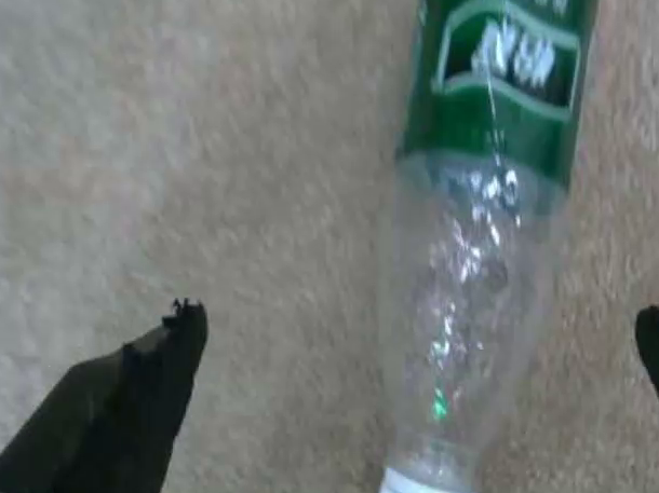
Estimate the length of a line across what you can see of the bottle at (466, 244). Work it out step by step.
Actual span ≈ 5.2 cm
Edges: (389, 233), (554, 258)
Span in the image = √((554 - 389)² + (258 - 233)²) = 167 px
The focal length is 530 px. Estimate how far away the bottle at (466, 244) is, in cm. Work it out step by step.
Distance = focal length · actual span / span in the image = 530 · 5.2 / 167 = 16.5 cm
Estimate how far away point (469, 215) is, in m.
0.152
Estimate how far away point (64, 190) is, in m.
0.204
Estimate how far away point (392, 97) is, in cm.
20.4
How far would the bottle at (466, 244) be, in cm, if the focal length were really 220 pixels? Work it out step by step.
Distance = focal length · actual span / span in the image = 220 · 5.2 / 167 = 6.9 cm
